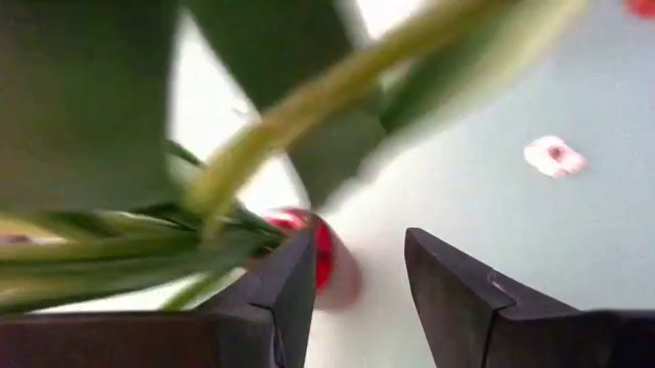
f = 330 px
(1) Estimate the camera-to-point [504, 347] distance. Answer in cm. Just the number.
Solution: 5.6
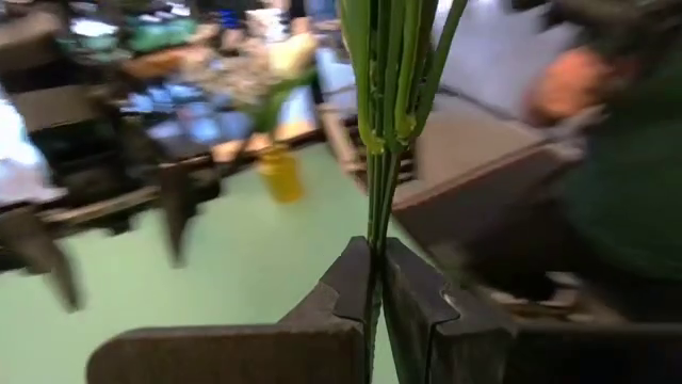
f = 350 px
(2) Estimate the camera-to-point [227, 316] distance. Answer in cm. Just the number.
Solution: 47.9
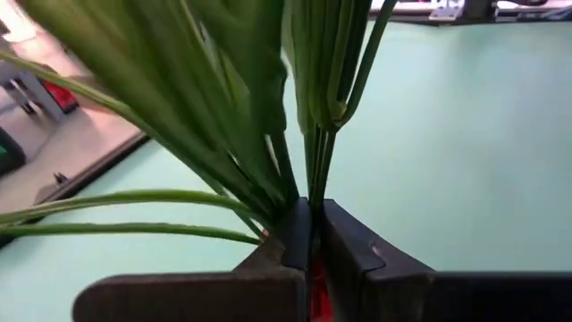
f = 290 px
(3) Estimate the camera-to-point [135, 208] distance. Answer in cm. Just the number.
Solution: 35.0
